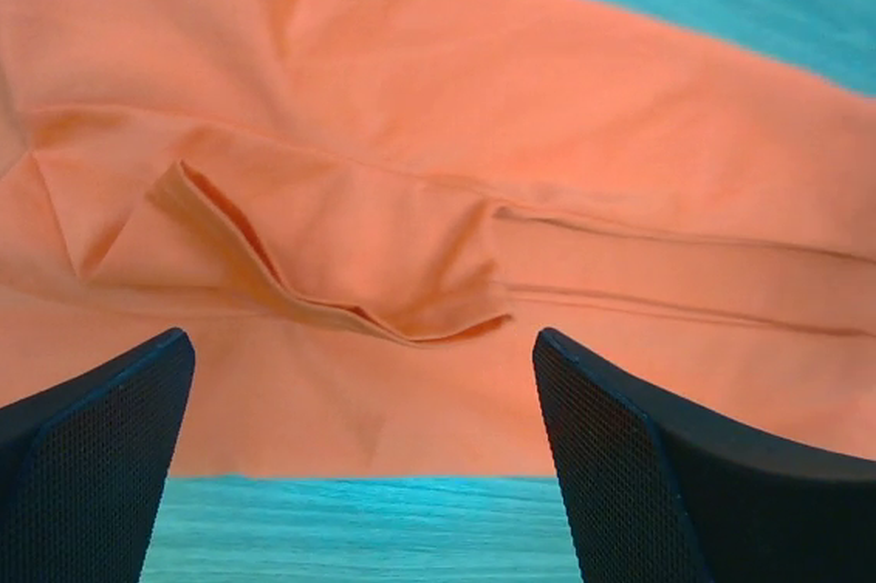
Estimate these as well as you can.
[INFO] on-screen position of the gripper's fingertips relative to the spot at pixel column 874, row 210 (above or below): below
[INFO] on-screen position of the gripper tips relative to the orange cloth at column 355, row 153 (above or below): below
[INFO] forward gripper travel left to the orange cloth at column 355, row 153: 12.3 cm
